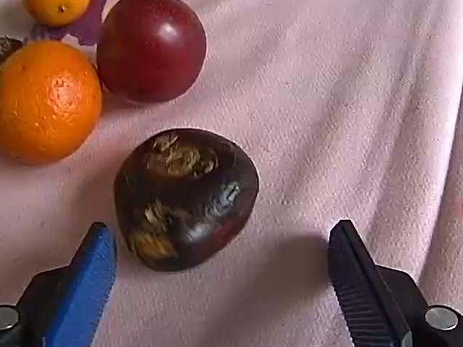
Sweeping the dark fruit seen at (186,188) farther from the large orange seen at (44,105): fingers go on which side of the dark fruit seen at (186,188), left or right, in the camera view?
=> Left
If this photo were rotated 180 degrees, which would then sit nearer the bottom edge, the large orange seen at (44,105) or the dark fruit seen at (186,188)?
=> The large orange
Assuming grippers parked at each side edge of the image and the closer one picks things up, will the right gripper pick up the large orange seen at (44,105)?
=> No
